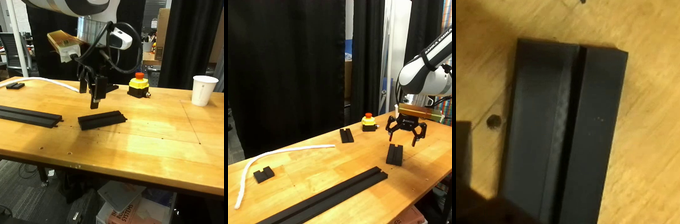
**Which one is closer up, the spot at pixel (480, 46) or the spot at pixel (458, 205)? Format: JSON**
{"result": "spot at pixel (458, 205)"}

**Estimate depth: the groove @ (569, 121). Measure in mm. Format: JSON**
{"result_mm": 261}

**Need to know the nearer one: the spot at pixel (637, 96) or the spot at pixel (494, 32). Format: JSON**
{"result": "spot at pixel (494, 32)"}

**If I'm looking through this camera, how far away is the spot at pixel (617, 25) in mm? Format: JSON**
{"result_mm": 259}

**Give me the range from the camera to the spot at pixel (472, 183). Measure in mm. Format: JSON**
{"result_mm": 262}

**Give me the depth of the spot at pixel (540, 21). Measure in mm. Format: JSON**
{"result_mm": 243}

